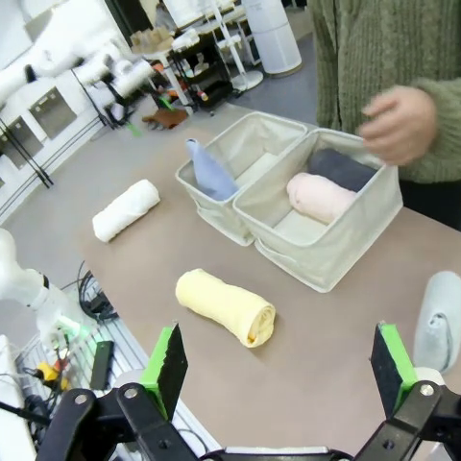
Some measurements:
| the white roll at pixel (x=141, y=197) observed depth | 950 mm |
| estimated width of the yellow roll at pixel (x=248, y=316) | 75 mm |
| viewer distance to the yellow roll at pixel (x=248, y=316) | 574 mm |
